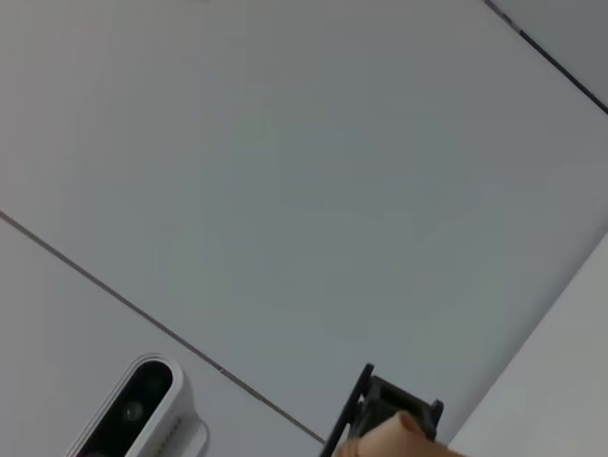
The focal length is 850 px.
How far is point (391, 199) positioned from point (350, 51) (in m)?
0.133

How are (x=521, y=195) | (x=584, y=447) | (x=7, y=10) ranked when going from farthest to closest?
(x=521, y=195) > (x=7, y=10) > (x=584, y=447)

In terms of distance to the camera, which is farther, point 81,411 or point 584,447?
point 81,411

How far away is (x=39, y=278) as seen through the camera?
704mm

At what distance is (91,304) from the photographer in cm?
71.2

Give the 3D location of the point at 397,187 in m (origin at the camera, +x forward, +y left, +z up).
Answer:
(0.751, -0.083, 0.037)

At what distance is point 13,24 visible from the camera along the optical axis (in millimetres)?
688

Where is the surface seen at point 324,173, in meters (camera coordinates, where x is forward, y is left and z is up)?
(0.739, -0.018, 0.048)

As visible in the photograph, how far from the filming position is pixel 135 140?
710mm

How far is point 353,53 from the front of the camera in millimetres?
736

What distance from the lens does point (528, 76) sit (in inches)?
30.09

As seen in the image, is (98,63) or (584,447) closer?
(584,447)

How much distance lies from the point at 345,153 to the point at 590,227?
243mm

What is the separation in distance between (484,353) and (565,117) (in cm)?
22.9

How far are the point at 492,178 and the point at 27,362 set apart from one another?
43.1cm

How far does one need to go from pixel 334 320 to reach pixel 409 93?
0.211 meters

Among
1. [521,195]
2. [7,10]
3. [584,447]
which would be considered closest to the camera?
[584,447]

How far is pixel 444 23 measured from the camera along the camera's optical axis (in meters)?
0.748

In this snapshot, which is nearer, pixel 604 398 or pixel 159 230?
pixel 604 398

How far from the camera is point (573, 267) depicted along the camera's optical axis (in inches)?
30.86

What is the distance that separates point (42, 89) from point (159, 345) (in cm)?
23.0

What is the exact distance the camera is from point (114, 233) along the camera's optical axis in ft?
2.336

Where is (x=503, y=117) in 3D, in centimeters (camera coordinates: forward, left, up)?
(76.3, -18.0, 10.0)
